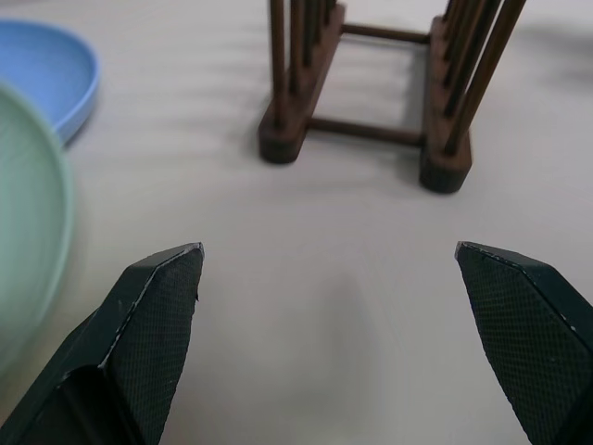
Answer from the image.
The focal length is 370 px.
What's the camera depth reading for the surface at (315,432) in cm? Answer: 11.2 cm
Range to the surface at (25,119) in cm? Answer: 14.6 cm
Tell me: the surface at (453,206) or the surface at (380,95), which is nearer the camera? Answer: the surface at (453,206)
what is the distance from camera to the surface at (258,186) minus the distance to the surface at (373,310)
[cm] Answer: 4.9 cm
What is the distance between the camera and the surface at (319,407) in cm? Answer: 11.8 cm
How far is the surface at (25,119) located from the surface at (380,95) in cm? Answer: 20.6 cm
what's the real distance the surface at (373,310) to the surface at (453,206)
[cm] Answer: 7.8 cm
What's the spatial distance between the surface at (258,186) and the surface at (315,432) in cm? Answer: 11.9 cm
